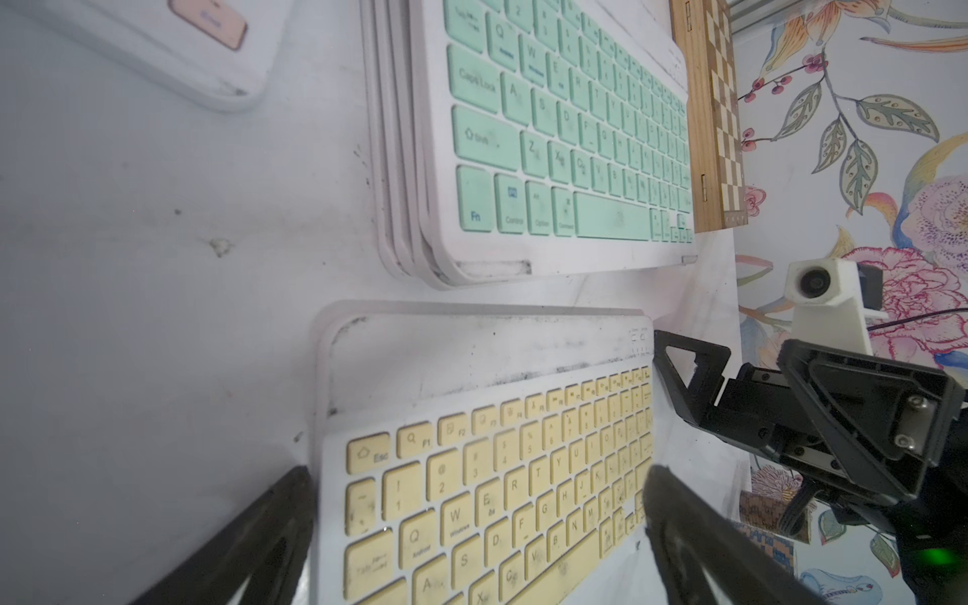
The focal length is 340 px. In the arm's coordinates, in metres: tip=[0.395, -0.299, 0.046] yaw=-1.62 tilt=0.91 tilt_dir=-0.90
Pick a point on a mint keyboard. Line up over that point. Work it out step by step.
Mint keyboard: at (562, 114)
Going straight down, the gripper lands at: (427, 460)
Gap right in the picture ~ 0.050 m
Gap up in the picture ~ 0.124 m
Picture right, in the arm's axes = (cos(yaw), sin(yaw)) = (cos(-1.62), sin(-1.62)) = (-0.049, -0.999)
Picture up, in the arm's axes = (-sin(yaw), cos(yaw)) = (0.999, -0.049)
Move = gap right * picture right + gap up * picture up = 0.050 * (-0.049, -0.999) + 0.124 * (0.999, -0.049) = (0.121, -0.056) m
New position = tip + move = (0.395, -0.299) + (0.121, -0.056) = (0.516, -0.355) m
Length of the move = sqrt(0.121**2 + (-0.056)**2) = 0.133 m
Lined up before moving (within 0.02 m)? 0.133 >= 0.02, so no
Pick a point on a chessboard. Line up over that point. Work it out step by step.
Chessboard: at (707, 34)
Going straight down, the gripper lands at: (427, 460)
Gap right in the picture ~ 0.302 m
Gap up in the picture ~ 0.301 m
Picture right, in the arm's axes = (cos(yaw), sin(yaw)) = (cos(-1.62), sin(-1.62)) = (-0.049, -0.999)
Picture up, in the arm's axes = (-sin(yaw), cos(yaw)) = (0.999, -0.049)
Move = gap right * picture right + gap up * picture up = 0.302 * (-0.049, -0.999) + 0.301 * (0.999, -0.049) = (0.286, -0.316) m
New position = tip + move = (0.395, -0.299) + (0.286, -0.316) = (0.681, -0.615) m
Length of the move = sqrt(0.286**2 + (-0.316)**2) = 0.426 m
Lined up before moving (within 0.02 m)? 0.426 >= 0.02, so no
